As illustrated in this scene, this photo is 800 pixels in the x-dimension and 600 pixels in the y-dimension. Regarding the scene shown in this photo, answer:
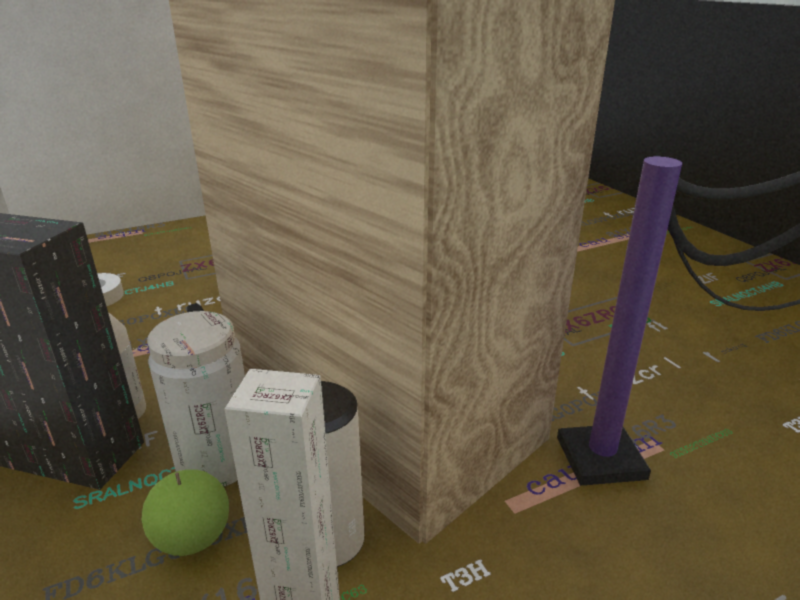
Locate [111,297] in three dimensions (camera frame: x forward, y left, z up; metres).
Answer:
(0.779, 0.371, 0.003)

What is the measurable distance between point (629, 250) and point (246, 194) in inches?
11.27

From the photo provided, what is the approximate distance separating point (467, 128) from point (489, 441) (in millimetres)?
253

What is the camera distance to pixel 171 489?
1.419ft

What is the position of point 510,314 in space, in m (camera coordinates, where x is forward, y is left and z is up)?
(0.426, -0.078, -0.010)

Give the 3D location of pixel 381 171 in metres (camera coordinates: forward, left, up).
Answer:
(0.341, 0.010, 0.072)

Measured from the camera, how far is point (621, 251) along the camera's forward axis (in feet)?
2.999

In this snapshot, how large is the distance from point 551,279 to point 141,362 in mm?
460

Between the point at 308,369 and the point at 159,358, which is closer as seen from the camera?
the point at 159,358

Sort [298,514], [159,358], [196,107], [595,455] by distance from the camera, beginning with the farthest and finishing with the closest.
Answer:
1. [595,455]
2. [196,107]
3. [159,358]
4. [298,514]

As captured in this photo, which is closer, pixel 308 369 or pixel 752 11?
pixel 308 369

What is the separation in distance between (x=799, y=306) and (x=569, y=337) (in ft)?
1.035

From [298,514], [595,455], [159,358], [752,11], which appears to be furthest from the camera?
[752,11]

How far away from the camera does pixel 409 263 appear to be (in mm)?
352

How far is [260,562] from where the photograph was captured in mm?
346

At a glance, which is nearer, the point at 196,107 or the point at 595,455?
the point at 196,107

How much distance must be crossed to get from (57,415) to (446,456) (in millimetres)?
303

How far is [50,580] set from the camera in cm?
43.2

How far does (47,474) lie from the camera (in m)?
0.515

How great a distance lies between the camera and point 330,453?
384 millimetres

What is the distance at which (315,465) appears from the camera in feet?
1.046

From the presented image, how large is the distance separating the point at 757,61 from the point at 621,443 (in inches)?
25.62

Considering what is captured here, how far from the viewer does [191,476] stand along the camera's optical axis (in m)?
0.444
